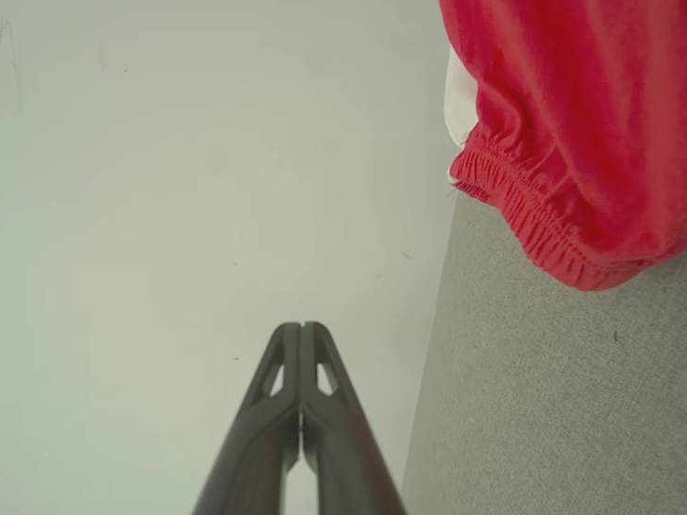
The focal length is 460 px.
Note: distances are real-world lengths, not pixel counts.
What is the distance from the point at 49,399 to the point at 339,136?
0.613 meters

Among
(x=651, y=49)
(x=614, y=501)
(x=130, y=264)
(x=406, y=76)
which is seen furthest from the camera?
(x=130, y=264)

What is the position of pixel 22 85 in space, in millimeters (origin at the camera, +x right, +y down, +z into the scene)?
(-387, -209, 536)

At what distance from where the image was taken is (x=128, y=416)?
707 mm

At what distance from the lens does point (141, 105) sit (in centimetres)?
55.1

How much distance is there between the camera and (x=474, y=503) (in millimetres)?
327

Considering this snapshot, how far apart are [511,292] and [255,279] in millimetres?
399

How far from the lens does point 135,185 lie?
58.4 centimetres

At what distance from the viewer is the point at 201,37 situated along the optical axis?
1.728 feet

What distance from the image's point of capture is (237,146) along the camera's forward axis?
22.44 inches

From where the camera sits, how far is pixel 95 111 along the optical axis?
550 millimetres

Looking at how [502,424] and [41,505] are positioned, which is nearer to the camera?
[502,424]

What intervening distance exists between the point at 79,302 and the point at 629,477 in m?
0.672

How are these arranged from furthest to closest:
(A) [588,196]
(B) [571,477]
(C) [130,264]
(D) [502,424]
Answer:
1. (C) [130,264]
2. (D) [502,424]
3. (B) [571,477]
4. (A) [588,196]

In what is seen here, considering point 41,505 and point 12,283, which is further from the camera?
point 41,505

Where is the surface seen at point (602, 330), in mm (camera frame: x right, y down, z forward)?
(117, 33, 212)

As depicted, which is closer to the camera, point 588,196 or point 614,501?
point 588,196

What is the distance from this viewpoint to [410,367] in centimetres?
68.8

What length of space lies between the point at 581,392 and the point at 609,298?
0.158 ft

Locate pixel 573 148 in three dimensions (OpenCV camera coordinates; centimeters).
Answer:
(7.3, -3.5, 15.3)

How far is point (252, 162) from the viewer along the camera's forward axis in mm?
578

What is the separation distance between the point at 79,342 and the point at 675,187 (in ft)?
2.412
